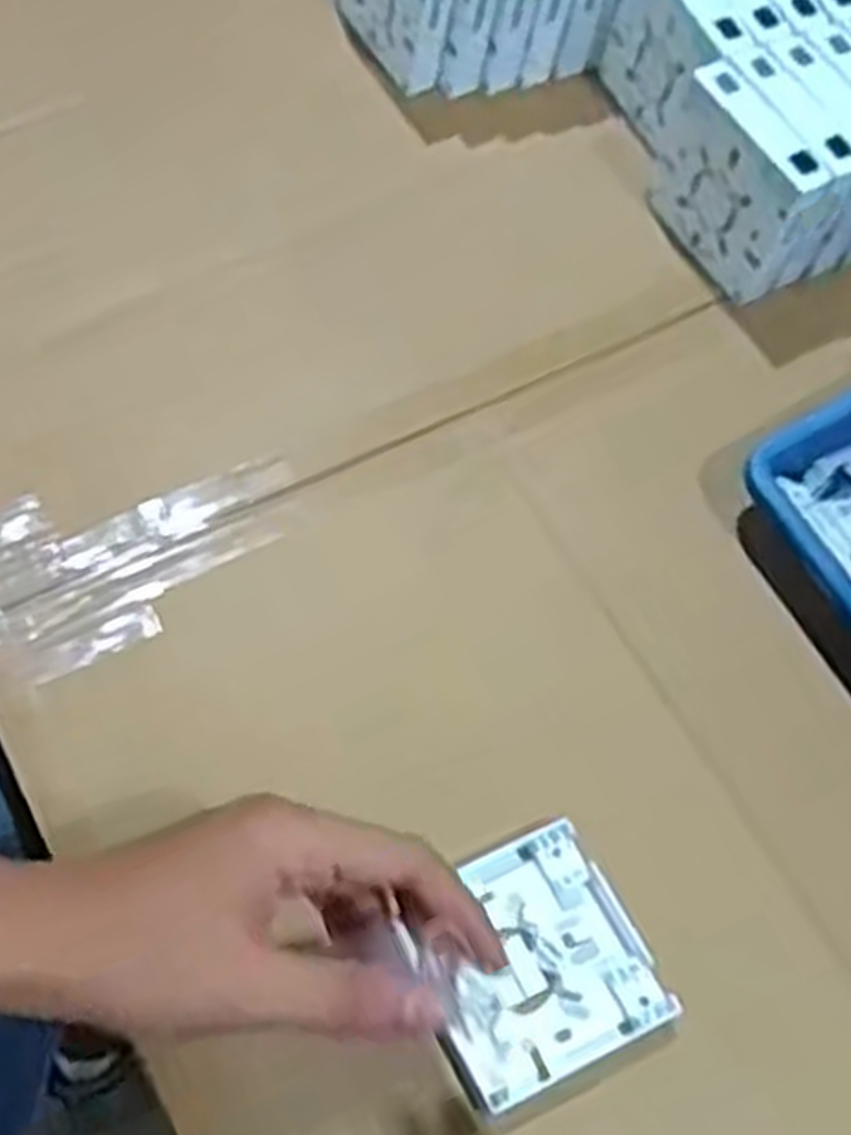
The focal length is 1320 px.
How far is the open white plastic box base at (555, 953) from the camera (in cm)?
52.2
